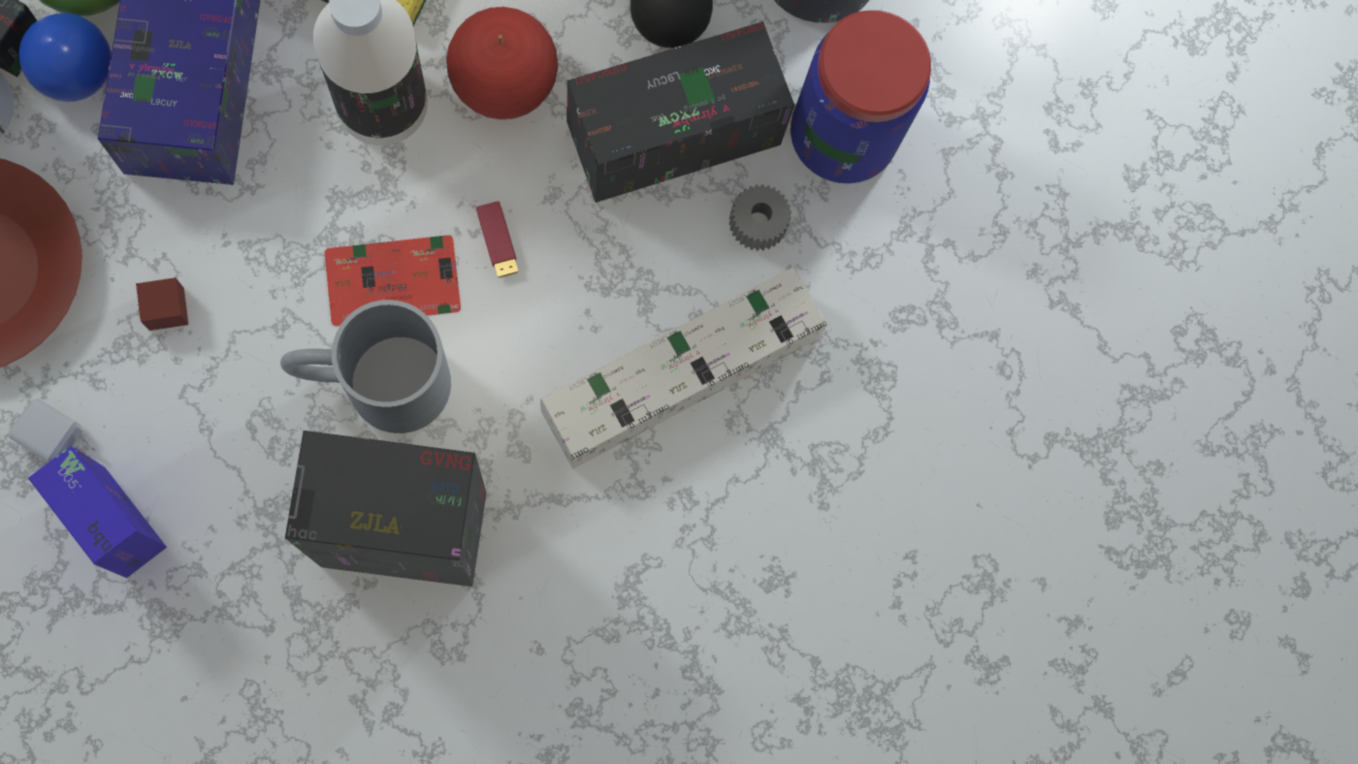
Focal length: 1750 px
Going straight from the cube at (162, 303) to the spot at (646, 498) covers 13.3in.
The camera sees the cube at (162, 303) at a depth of 44.4in.
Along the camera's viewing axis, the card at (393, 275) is 45.9in out.
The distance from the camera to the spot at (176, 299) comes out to 44.4in.
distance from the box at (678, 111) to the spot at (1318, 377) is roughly 18.7in
